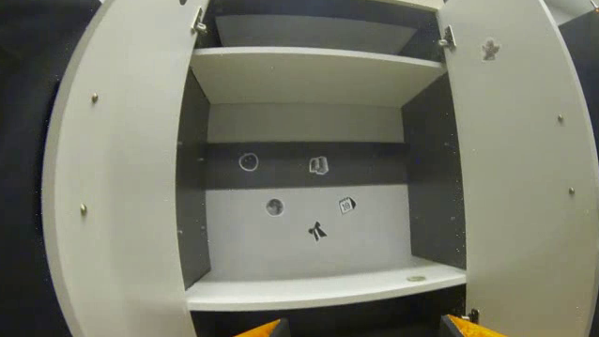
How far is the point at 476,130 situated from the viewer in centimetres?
41.0

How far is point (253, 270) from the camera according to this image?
0.631 meters

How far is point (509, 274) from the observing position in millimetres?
315

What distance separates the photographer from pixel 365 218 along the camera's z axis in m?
0.683

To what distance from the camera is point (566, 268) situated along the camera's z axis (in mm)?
215

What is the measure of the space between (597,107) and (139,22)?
4.453 ft

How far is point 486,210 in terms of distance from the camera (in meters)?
0.381

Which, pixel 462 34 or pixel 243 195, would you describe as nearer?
pixel 462 34

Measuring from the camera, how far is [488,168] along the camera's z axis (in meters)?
0.381

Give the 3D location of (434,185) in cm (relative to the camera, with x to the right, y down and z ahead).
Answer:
(27.3, 3.7, 56.5)

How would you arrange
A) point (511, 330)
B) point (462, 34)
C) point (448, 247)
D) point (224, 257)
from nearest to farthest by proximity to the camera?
point (511, 330), point (462, 34), point (448, 247), point (224, 257)

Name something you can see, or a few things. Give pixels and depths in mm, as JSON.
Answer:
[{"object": "pale cabinet", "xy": [318, 130], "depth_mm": 703}]

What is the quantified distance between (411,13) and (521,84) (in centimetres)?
34.1

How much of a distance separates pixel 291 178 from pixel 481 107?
43.0 cm

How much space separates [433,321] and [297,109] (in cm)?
64.0

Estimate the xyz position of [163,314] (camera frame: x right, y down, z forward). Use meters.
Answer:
(-0.174, 0.189, 0.294)

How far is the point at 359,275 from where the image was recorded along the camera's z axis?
20.05 inches

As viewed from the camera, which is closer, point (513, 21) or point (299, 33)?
point (513, 21)
